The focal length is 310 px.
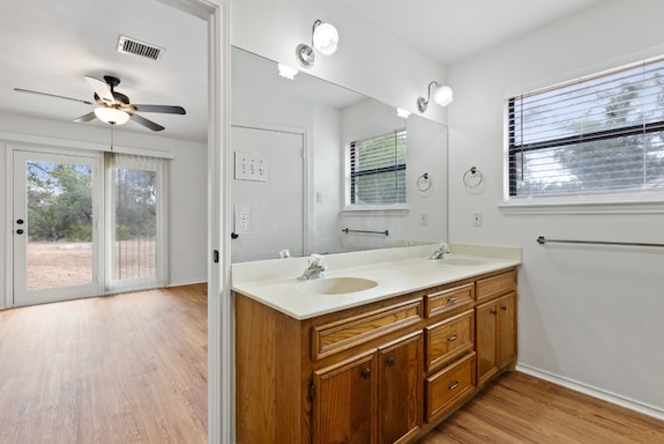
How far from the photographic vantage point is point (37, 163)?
3876 millimetres

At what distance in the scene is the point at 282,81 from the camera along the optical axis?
5.44 ft

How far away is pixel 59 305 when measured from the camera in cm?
382

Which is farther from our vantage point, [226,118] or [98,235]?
[98,235]

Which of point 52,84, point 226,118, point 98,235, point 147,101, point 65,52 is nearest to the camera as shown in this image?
point 226,118

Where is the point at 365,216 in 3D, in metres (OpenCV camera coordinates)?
(0.23, -0.04, 2.21)

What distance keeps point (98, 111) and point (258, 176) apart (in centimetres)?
236

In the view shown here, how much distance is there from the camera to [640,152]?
6.28 feet

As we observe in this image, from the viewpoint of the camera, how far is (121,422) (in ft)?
5.51

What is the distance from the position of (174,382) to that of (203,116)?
10.4 ft

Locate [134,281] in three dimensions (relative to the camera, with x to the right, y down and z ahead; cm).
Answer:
(-299, 90, 463)

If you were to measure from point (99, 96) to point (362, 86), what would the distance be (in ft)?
7.98

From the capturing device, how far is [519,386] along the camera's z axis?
217 cm

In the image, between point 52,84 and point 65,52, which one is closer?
point 65,52

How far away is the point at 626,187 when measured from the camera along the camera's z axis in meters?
1.96

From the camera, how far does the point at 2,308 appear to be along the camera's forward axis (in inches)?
143

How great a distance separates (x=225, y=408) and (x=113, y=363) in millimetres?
1520

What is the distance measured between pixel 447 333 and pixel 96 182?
4.81 m

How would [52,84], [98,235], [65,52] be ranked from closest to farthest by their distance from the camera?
[65,52] < [52,84] < [98,235]

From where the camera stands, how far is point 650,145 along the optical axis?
188 centimetres

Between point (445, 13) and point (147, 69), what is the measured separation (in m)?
2.49

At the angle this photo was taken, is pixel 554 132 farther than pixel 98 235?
No

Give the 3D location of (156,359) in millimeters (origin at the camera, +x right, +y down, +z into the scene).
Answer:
(-1399, 1086, 2444)
